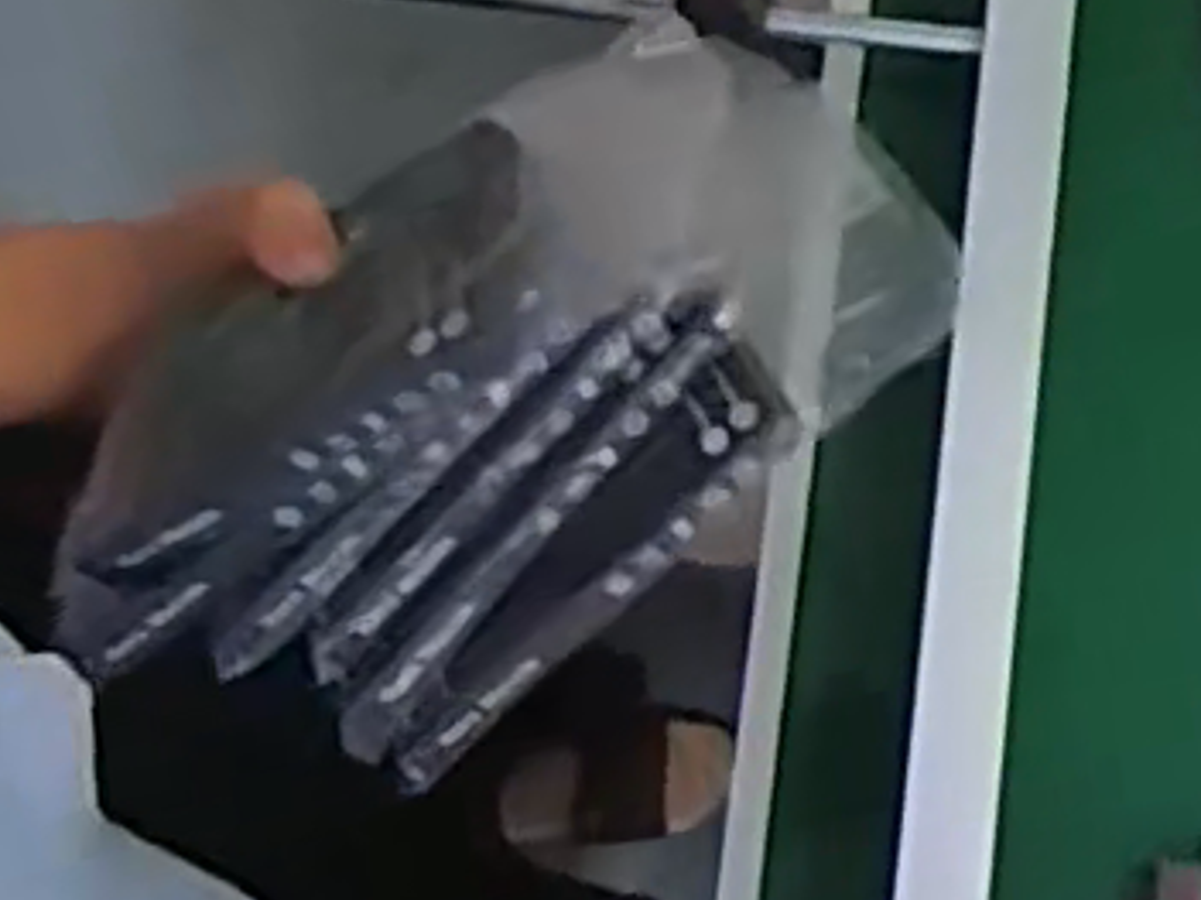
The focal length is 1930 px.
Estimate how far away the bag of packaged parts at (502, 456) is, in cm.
47.3
